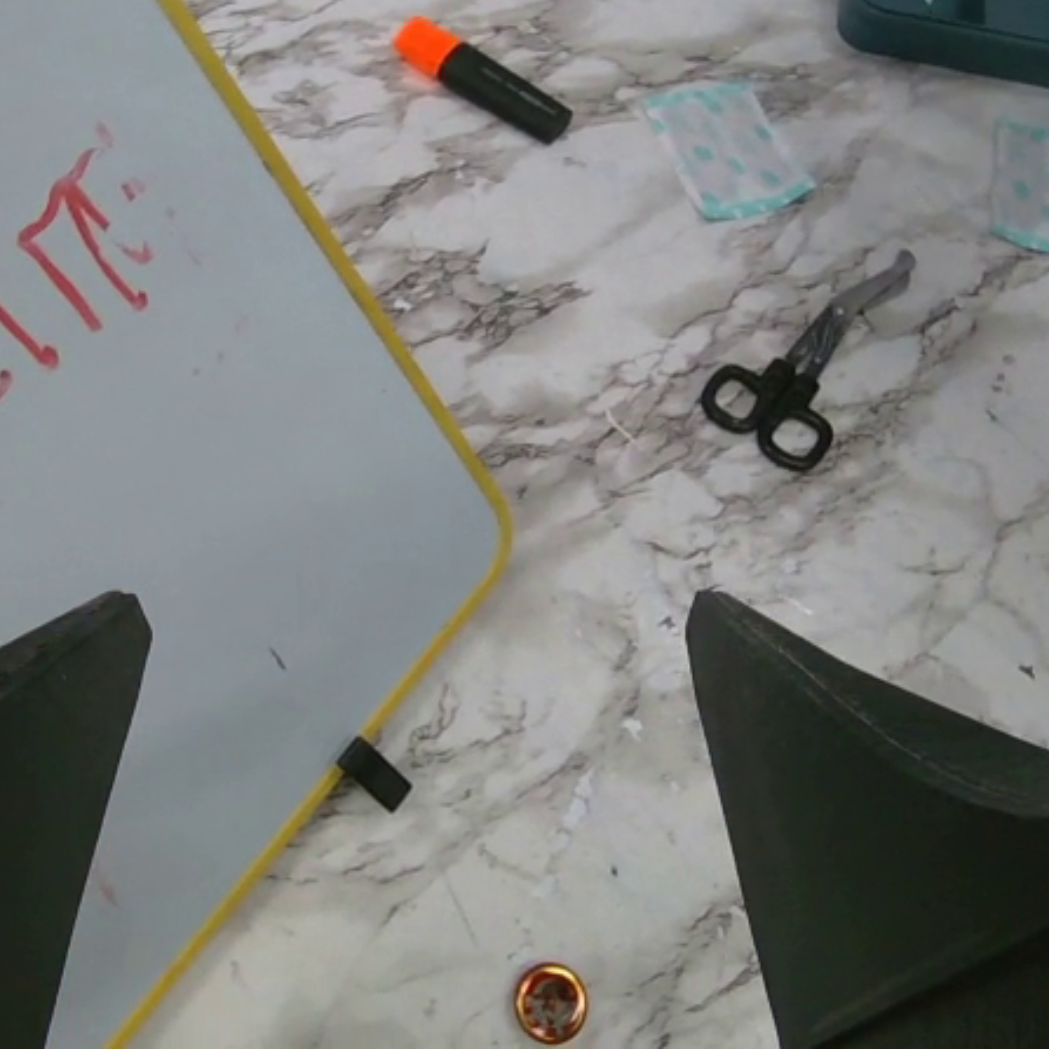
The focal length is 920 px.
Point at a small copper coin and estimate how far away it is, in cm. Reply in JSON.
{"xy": [552, 991], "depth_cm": 32.5}
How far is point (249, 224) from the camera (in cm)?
26.7
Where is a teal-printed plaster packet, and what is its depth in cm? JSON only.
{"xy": [740, 170], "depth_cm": 48.7}
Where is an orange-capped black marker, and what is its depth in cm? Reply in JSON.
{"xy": [428, 45], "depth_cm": 49.8}
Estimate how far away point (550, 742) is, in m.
0.36
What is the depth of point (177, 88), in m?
0.24
